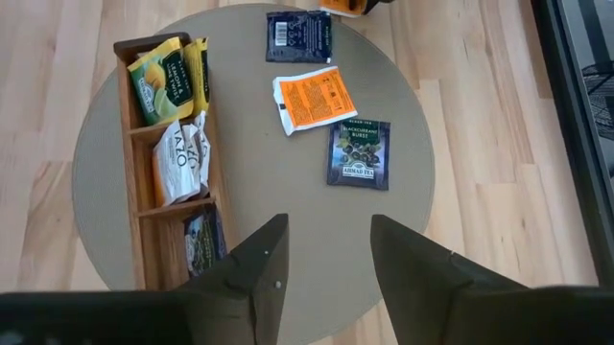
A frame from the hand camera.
> In the direction the gripper is pointing, how far off is the wooden tray located at (145, 174), in m? No need to be exact. Tell me briefly.
The wooden tray located at (145, 174): 0.17 metres.
> Sideways distance, fingertips to the dark blackcurrant packet located at (360, 152), in m? No need to be exact. Tell me briefly.
Maybe 0.05 metres to the right.
> From the hand camera, give the dark blue packet located at (298, 35)'s vertical offset from the gripper centerline. I need it in m. No need to be exact. Answer in a sentence.
Jog 0.08 metres up.
> The wooden tray located at (145, 174) sits on which side of the fingers, left or right? Tell me briefly.
Left, that's it.
> Guess how far the dark blackcurrant packet located at (360, 152) is from the lens. I need it in m. No need to be exact. Tell me briefly.
Around 0.33 metres.
> How far must the jaws travel forward to reach the level of the dark blue packet located at (298, 35), in m? No need to be exact. Tell me briefly.
Around 0.30 metres forward.
